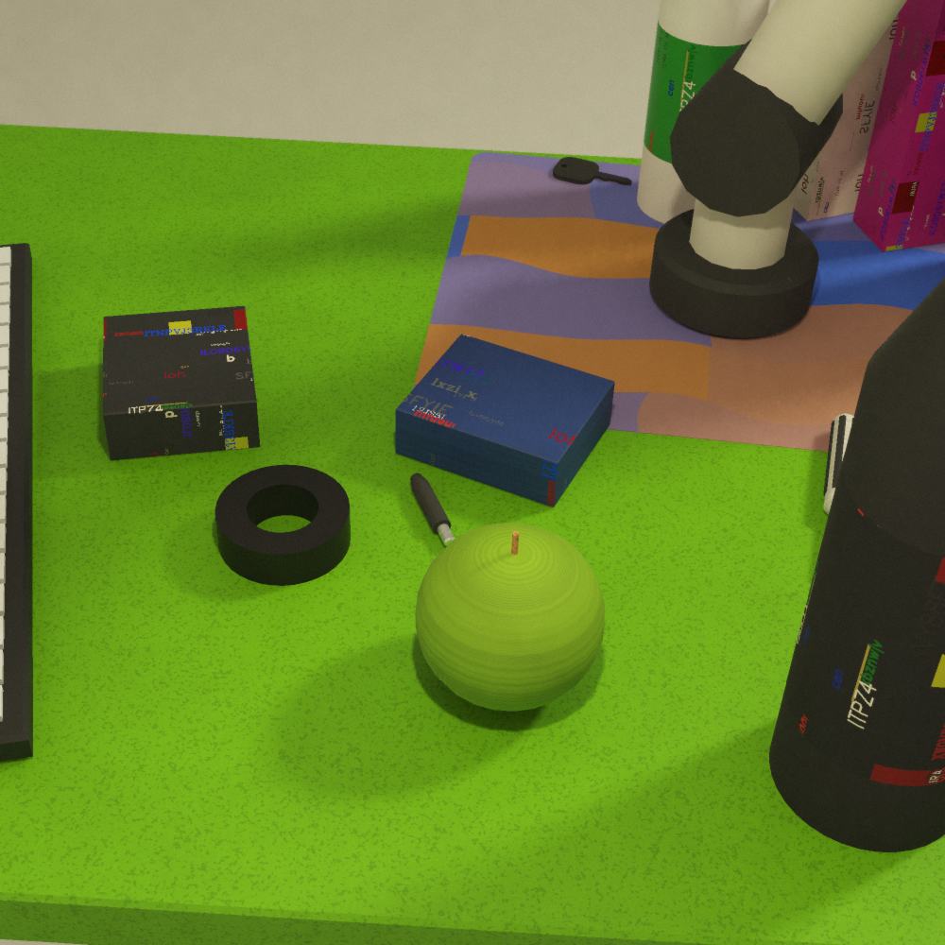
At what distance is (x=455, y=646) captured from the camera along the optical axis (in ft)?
1.86

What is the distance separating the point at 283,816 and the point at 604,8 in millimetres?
2962

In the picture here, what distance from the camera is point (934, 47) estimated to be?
794 mm

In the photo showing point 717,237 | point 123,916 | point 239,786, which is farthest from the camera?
point 717,237

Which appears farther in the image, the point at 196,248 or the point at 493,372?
the point at 196,248

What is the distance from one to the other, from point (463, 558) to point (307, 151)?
451 millimetres

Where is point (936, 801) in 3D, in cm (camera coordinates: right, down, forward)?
(16.9, 12.0, 54.2)

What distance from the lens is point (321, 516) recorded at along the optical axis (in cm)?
66.1

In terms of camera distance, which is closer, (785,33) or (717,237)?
(785,33)

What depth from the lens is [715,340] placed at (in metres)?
0.81

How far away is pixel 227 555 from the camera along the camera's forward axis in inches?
25.89

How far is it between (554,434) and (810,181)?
0.30 m

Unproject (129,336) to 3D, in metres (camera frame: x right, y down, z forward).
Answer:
(-0.170, -0.067, 0.741)

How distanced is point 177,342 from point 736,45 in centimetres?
34.6

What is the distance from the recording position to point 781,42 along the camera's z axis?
71.1cm

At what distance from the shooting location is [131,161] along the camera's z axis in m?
0.93

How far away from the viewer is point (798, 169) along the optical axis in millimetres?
731
